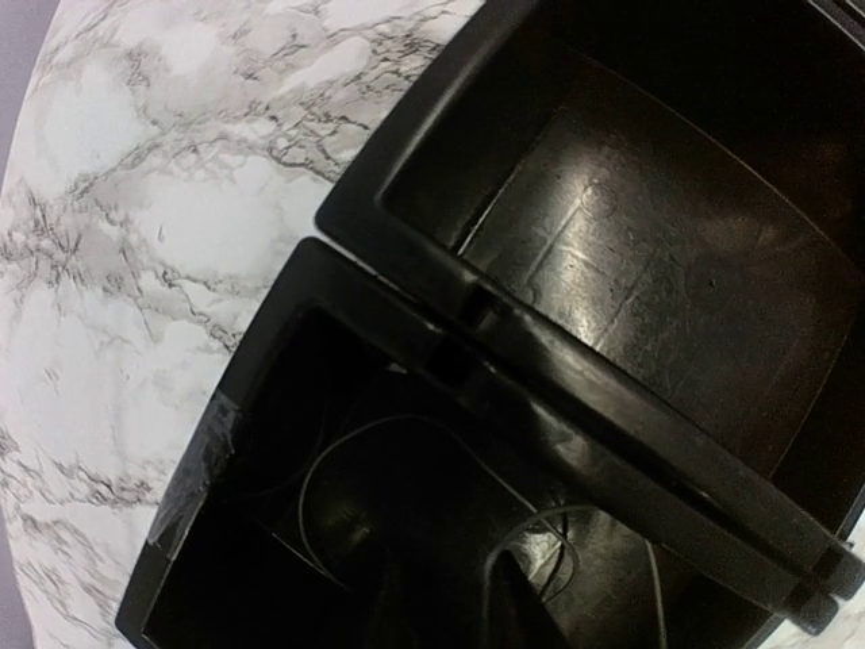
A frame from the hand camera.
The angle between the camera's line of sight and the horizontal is 81 deg.
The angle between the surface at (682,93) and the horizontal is 86 deg.
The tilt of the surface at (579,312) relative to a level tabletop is 0 deg.
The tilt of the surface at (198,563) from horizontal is 85 deg.
